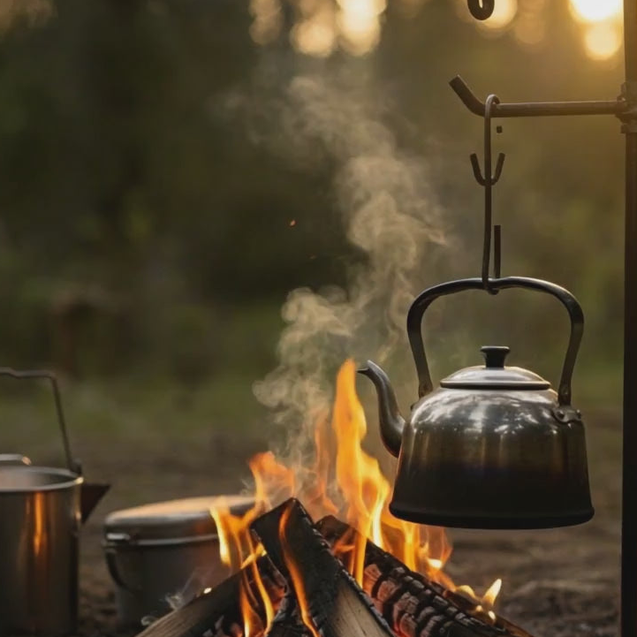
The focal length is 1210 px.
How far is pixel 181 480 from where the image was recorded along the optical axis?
7.69 meters

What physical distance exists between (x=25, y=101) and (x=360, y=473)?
413 inches

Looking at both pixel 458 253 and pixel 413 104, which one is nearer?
pixel 458 253

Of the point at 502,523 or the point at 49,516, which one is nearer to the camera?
the point at 502,523

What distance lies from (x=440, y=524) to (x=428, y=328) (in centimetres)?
718

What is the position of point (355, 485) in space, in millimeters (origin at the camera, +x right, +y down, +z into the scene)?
(117, 526, 3805)

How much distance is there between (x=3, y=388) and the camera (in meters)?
12.1

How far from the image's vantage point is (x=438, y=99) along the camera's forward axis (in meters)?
13.9

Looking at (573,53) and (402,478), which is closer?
(402,478)

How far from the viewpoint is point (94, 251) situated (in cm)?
1406

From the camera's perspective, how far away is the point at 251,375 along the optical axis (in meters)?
13.2

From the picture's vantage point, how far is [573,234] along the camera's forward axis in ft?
48.8

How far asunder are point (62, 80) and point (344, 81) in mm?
3578

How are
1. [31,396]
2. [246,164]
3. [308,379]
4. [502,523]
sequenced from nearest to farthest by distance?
[502,523], [308,379], [31,396], [246,164]

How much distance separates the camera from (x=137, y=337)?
13349 millimetres

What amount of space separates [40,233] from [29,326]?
139cm

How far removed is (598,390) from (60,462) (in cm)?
571

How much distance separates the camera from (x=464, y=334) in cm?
1091

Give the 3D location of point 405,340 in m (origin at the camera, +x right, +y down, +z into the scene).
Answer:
(0.50, 0.13, 6.87)

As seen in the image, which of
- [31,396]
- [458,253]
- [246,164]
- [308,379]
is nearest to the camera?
[308,379]

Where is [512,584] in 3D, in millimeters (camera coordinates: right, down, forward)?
(817, 1118, 5063)

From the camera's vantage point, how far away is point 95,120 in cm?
1371

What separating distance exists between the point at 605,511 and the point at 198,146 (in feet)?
26.9
